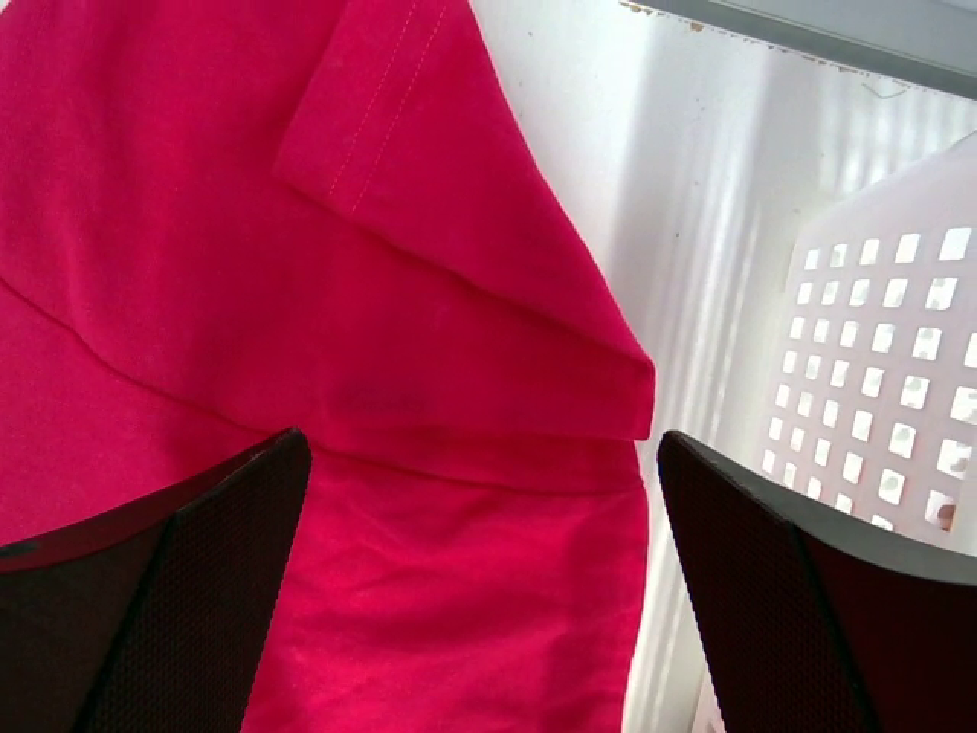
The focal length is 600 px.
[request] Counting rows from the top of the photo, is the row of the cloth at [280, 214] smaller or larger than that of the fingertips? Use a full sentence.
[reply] The row number is smaller for the cloth at [280, 214].
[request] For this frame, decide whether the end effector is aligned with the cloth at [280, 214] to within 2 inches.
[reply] No
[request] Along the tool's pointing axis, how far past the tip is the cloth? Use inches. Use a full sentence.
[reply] The cloth lies ahead of the gripper tips, along the gripper axis, by 2.0 inches.
